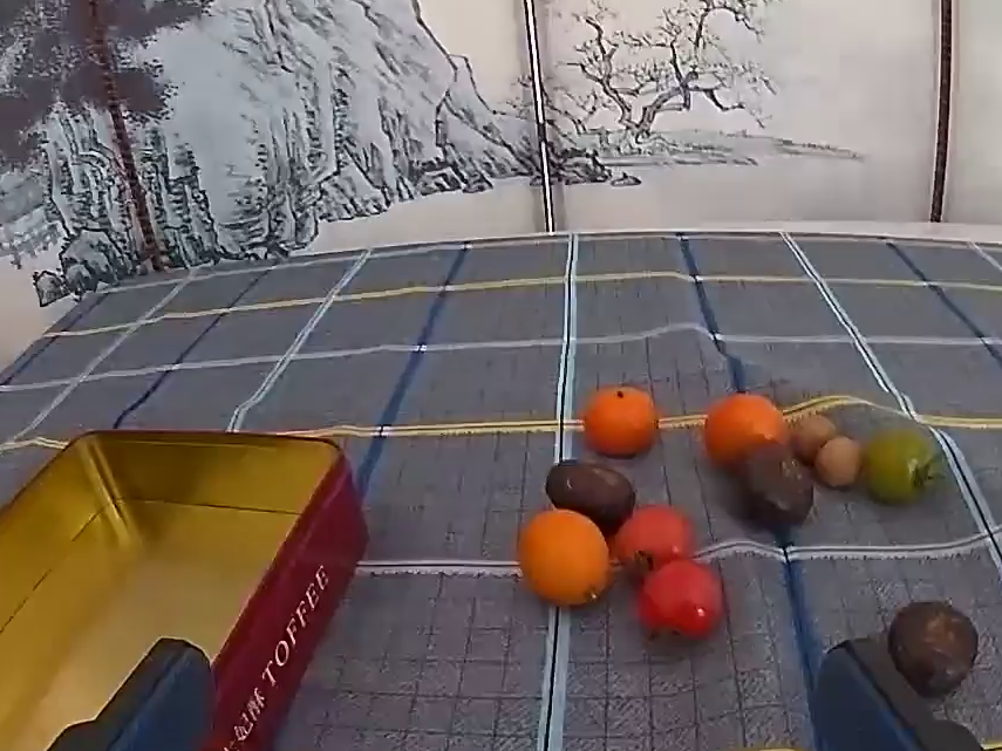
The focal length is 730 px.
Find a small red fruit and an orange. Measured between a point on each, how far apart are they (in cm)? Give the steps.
Small red fruit: at (680, 595), depth: about 28.3 cm
Orange: at (563, 553), depth: about 30.2 cm
Difference in the image plane: about 4.9 cm
Depth difference = 30.2 - 28.3 = 1.9 cm
Distance = sqrt(difference in the image plane^2 + depth difference^2) = sqrt(4.9^2 + 1.9^2) = 5.3 cm
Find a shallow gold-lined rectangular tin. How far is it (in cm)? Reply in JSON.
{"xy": [133, 543], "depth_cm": 37.6}
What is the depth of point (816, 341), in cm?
54.2
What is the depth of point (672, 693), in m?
0.272
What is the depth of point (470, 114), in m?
0.772
